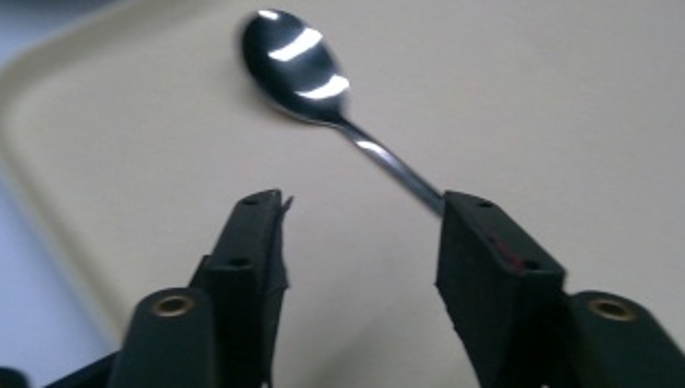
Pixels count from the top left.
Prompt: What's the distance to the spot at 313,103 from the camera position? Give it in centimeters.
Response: Around 18.1 centimeters.

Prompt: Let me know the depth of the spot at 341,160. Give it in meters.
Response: Around 0.175 meters.

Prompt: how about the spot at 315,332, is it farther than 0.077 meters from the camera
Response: Yes.

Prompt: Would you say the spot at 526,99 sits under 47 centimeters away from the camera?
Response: Yes.

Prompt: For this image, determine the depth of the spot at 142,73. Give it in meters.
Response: Around 0.194 meters.

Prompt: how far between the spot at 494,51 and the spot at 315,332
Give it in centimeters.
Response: Around 14.6 centimeters.

